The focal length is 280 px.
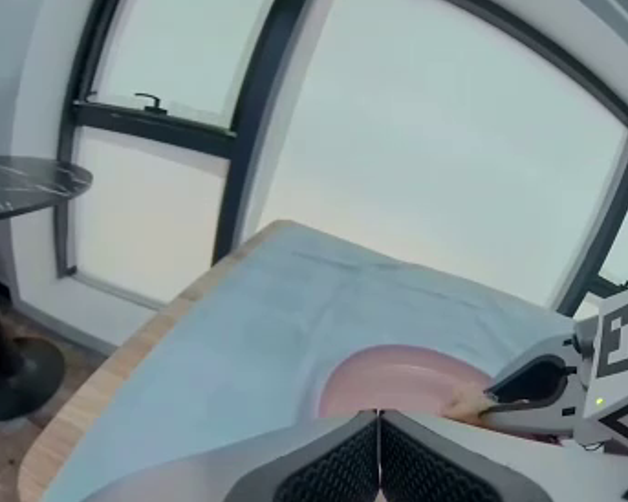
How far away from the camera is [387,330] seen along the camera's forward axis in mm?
381

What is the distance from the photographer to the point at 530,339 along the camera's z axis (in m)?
0.47

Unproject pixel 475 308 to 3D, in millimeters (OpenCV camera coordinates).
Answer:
(373, 134, 562)

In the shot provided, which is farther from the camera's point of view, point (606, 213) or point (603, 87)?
point (606, 213)

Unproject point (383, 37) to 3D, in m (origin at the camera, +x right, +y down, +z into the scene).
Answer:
(0.226, -0.825, 0.901)

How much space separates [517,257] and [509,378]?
115.1 cm

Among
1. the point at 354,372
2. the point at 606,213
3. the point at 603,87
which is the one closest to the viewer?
the point at 354,372

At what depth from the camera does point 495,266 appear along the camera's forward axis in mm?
1094

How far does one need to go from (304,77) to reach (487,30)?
767mm

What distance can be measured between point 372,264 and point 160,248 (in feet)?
3.39

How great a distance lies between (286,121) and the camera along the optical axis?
1051 millimetres

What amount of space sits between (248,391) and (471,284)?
73.9 cm

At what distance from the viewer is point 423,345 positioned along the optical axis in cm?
36.6

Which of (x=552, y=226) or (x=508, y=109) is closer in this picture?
(x=508, y=109)

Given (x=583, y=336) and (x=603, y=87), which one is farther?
(x=603, y=87)

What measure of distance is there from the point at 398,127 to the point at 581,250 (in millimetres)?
1122

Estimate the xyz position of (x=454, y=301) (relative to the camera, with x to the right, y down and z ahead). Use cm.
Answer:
(32.2, 11.6, 57.3)

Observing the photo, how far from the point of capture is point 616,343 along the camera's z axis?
0.10 meters

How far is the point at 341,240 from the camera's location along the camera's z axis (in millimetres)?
793

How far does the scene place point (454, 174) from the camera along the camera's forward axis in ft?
3.31

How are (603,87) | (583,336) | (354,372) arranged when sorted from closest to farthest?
1. (583,336)
2. (354,372)
3. (603,87)

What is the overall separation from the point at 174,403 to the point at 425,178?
108.6 cm

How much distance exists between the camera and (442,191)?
1.04 meters
